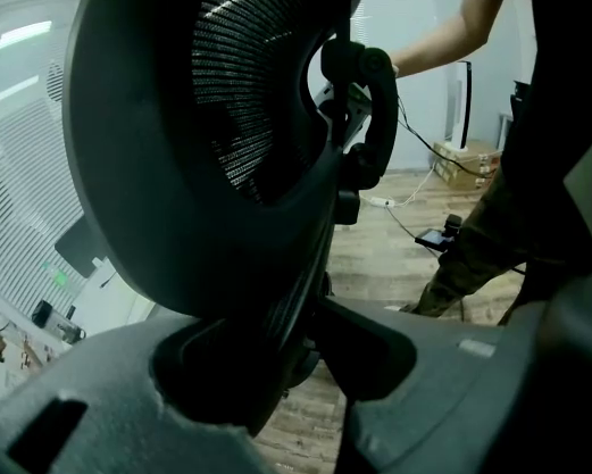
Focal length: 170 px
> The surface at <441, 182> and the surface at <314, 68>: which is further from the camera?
The surface at <441, 182>
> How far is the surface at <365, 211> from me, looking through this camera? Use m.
1.53 meters
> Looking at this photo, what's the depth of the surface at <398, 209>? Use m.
1.45 meters
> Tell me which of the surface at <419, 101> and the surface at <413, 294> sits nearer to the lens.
The surface at <413, 294>
